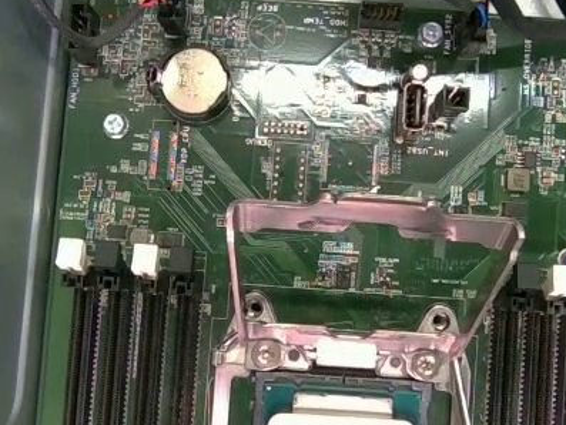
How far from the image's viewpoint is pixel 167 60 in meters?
0.174

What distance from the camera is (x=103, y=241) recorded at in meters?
0.157

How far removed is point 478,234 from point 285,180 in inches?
2.41

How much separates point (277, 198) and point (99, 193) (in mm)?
55

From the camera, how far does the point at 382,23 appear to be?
0.176m

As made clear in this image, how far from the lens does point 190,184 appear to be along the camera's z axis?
0.175 m

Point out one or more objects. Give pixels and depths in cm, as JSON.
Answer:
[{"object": "green motherboard", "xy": [207, 174], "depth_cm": 17.6}]

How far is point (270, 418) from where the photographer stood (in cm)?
16.2

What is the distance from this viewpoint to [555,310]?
0.522 feet

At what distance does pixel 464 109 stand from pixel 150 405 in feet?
0.417

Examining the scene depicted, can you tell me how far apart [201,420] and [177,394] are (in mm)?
11

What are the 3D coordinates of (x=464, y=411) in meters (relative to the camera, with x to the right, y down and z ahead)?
(0.053, 0.058, 0.159)

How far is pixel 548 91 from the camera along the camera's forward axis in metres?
0.175

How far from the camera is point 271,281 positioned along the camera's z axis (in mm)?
172

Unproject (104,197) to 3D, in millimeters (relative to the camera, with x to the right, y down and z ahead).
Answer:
(-55, -4, 176)
